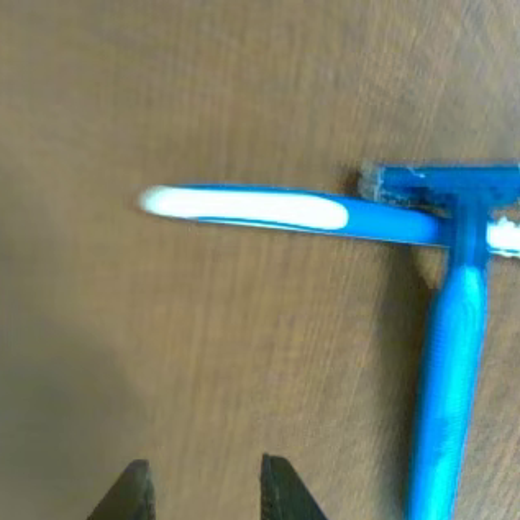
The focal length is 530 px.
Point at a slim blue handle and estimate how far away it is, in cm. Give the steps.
Position in the image: (451, 345)
Endpoints: (419, 409), (469, 418)
Size in pixels = sqrt((469 - 419)^2 + (418 - 409)^2) = 51 px
Real size ≈ 1.2 cm
Distance = focal length * real size / size in pixels = 530 * 1.2 / 51 = 12.5 cm
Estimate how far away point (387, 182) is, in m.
0.131
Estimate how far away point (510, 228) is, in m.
0.124
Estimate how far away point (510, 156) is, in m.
0.127
